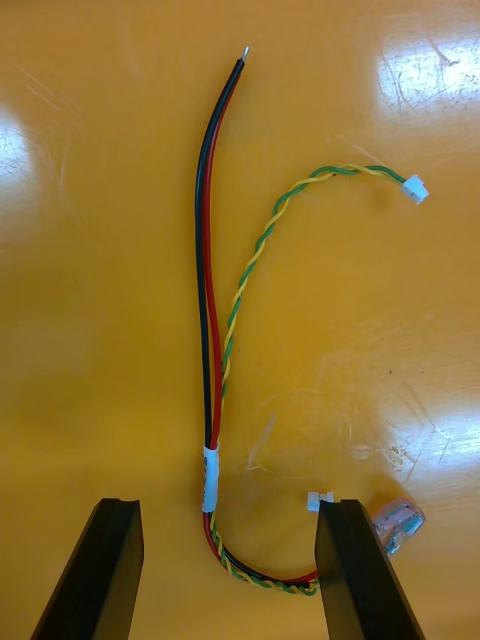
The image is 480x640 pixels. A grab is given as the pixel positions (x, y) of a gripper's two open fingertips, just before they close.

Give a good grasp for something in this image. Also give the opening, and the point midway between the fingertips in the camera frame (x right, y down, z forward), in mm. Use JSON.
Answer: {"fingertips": [[362, 233], [421, 131]], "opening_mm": 27, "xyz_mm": [40, -34, 98]}

